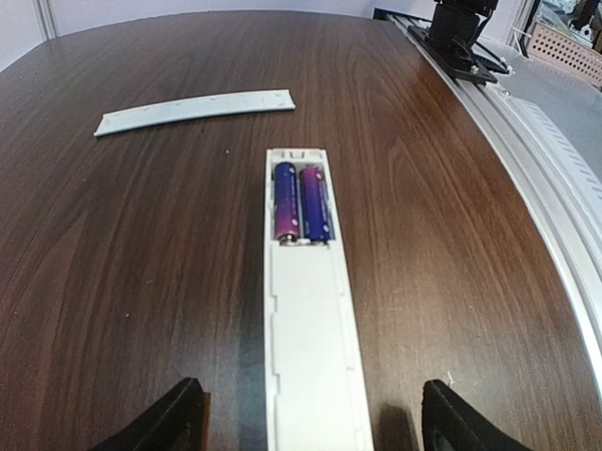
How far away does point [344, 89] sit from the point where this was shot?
The depth is 248 mm.
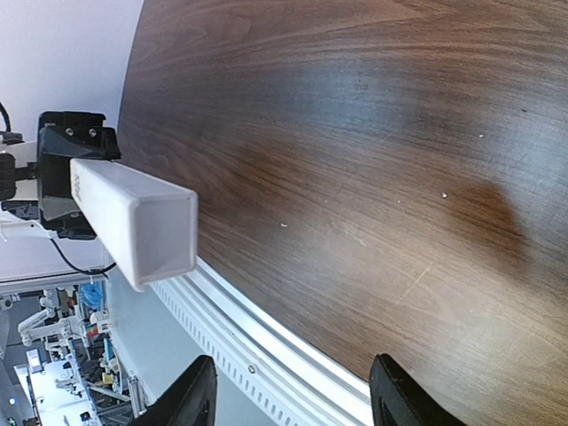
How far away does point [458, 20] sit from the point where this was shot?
The depth is 143 mm.
